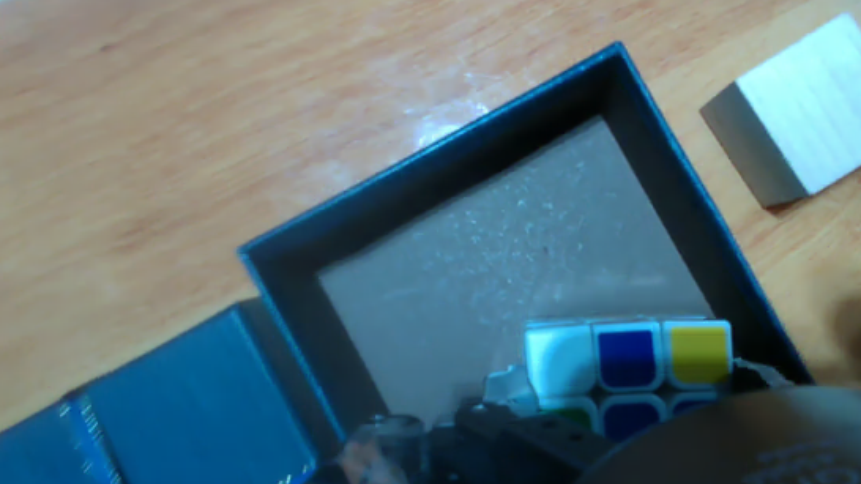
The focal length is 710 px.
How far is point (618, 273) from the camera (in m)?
0.30
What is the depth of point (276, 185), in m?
0.31
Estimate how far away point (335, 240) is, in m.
0.28
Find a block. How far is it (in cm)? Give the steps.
Location: (809, 115)
Endpoints: (773, 57), (846, 173)
Apparent span = √((846 − 773)² + (173 − 57)²) = 137 px
Physical span ≈ 4.9 cm
Depth = focal length × physical span / apparent span = 710 × 4.9 / 137 = 25.4 cm
